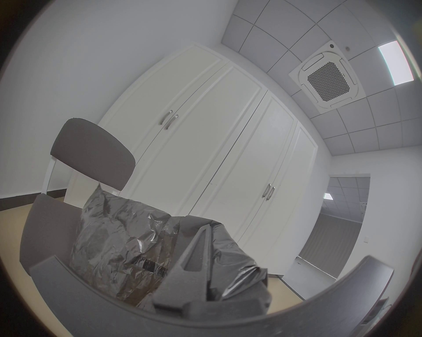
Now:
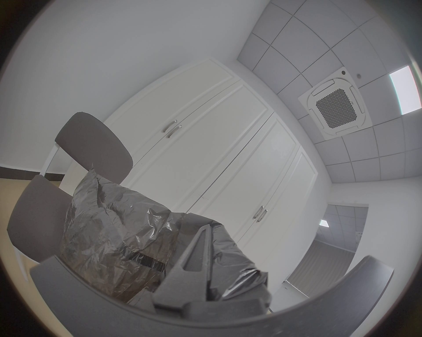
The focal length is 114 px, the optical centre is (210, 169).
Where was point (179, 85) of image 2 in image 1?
[168, 75]
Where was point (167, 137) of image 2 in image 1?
[165, 128]
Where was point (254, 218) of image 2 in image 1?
[263, 196]
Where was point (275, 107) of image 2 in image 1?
[267, 86]
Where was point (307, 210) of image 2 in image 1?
[311, 184]
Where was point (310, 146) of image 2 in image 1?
[307, 121]
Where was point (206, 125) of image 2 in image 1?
[202, 111]
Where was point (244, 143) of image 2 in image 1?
[244, 124]
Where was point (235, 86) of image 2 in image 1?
[226, 68]
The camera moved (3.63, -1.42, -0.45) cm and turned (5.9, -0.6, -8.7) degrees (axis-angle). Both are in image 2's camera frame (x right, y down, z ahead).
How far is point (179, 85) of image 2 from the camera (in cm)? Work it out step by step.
Same point in image 1: (168, 75)
Lens distortion: too large to triangulate
Estimated depth ≈ 67.4 cm
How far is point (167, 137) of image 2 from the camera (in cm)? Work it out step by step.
Same point in image 1: (165, 128)
Lens distortion: too large to triangulate
Estimated depth ≈ 62.9 cm
